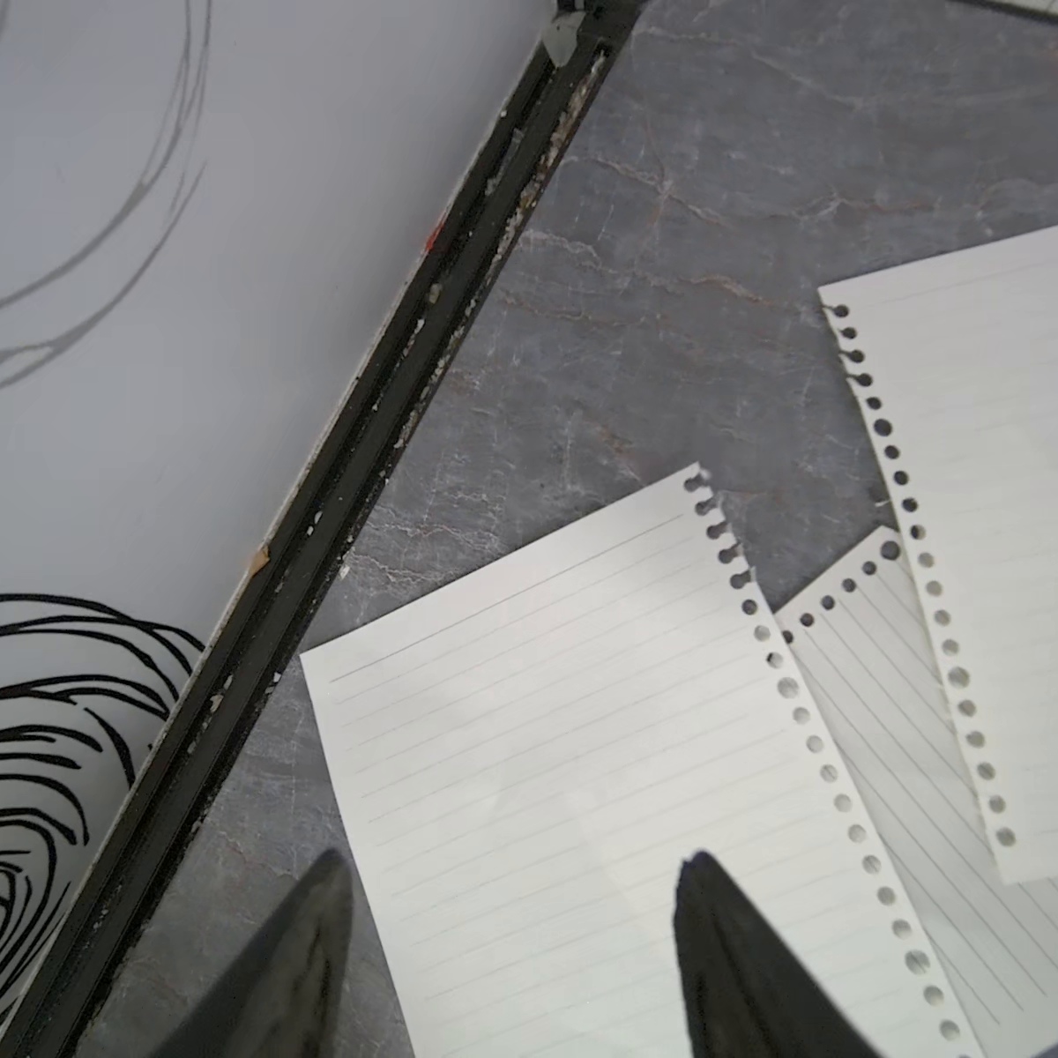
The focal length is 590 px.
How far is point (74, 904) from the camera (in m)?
0.293
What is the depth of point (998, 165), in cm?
23.6
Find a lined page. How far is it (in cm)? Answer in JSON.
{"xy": [571, 725], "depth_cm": 22.4}
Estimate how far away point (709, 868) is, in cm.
8.6
